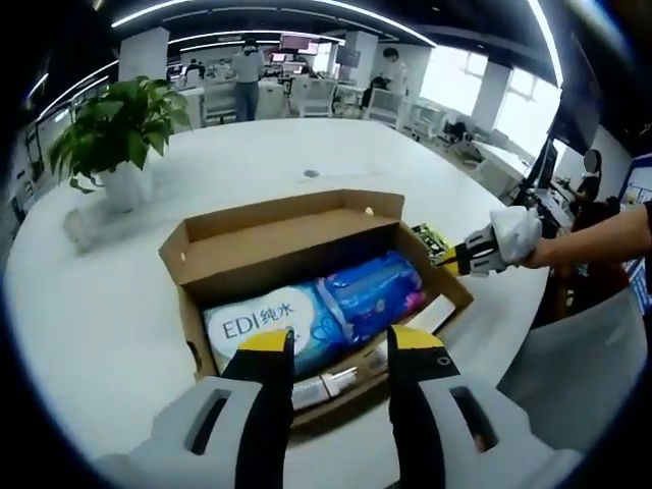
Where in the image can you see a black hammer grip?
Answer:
No black hammer grip visible
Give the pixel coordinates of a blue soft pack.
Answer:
(306, 316)
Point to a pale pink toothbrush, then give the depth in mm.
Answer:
Not in the image
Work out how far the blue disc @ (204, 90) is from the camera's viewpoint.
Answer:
Blue disc not visible
